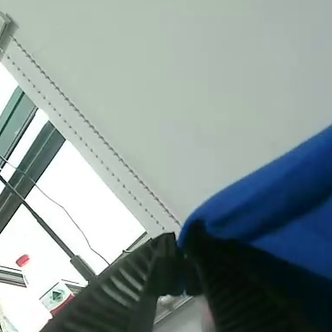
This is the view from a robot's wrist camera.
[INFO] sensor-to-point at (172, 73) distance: 0.59 meters
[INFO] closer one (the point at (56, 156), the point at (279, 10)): The point at (279, 10)
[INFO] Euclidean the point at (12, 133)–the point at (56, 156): 0.17 meters
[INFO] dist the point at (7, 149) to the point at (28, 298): 0.71 meters
